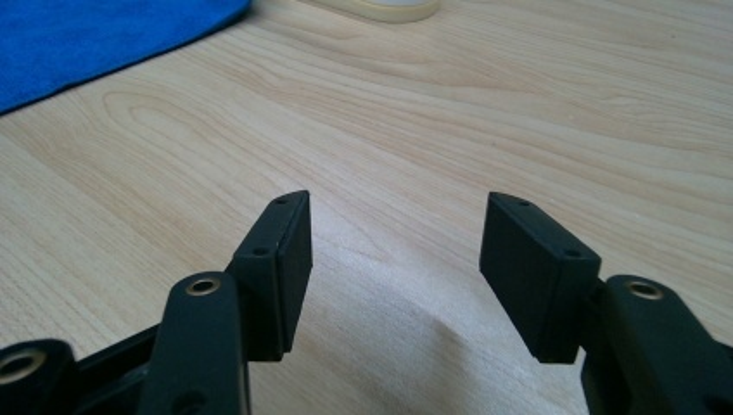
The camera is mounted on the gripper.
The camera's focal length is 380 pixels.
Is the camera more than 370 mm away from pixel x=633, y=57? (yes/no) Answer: No
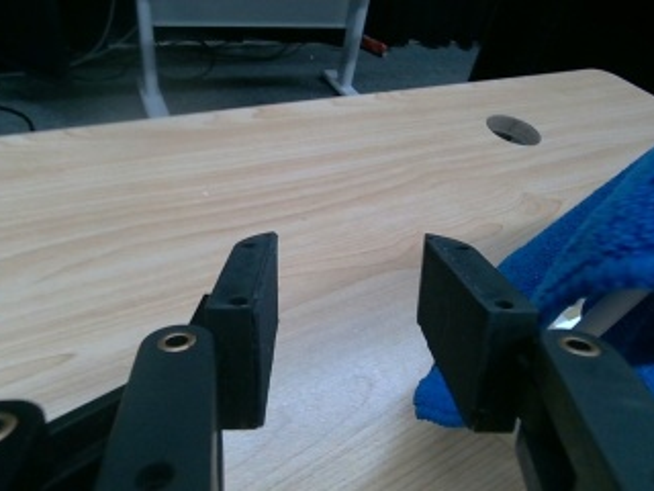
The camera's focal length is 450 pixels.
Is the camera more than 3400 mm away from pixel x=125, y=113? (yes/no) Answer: No
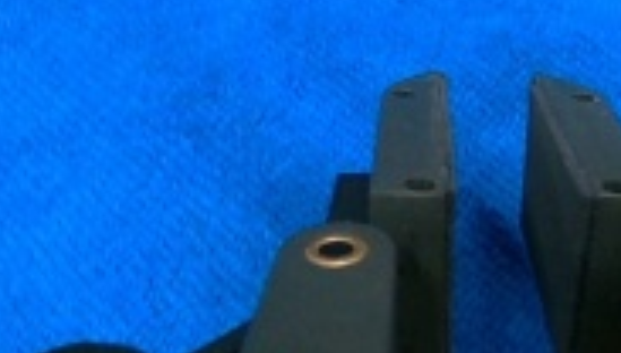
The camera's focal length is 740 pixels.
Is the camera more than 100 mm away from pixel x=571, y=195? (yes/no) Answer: No
